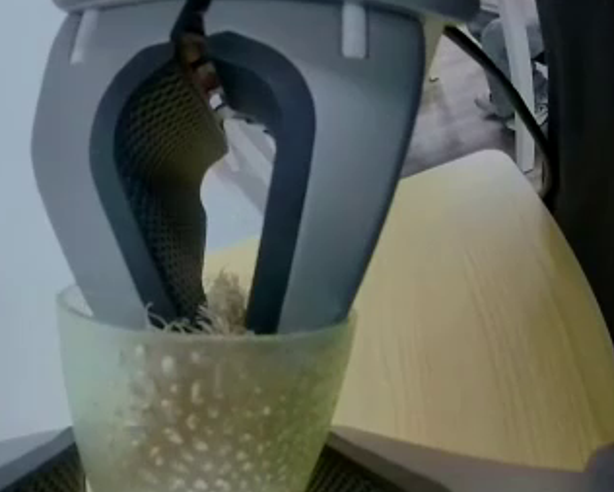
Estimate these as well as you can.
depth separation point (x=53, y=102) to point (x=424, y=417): 5.3 in.
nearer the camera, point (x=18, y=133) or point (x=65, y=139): Point (x=65, y=139).
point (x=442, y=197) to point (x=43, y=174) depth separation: 9.8 in.
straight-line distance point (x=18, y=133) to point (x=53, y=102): 20.4 in.
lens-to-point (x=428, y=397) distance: 8.2 in.
